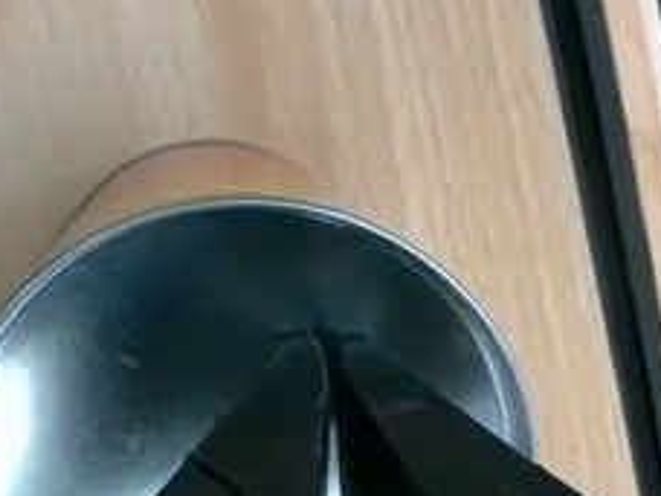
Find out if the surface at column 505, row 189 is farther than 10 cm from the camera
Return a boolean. True
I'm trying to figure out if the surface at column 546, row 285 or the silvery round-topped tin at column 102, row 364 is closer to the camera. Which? silvery round-topped tin at column 102, row 364
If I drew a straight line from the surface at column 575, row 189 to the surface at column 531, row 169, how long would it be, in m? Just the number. 0.011
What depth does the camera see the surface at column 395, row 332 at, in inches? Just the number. 4.9
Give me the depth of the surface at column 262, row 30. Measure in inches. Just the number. 7.6
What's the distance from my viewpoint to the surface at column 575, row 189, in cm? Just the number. 20.9
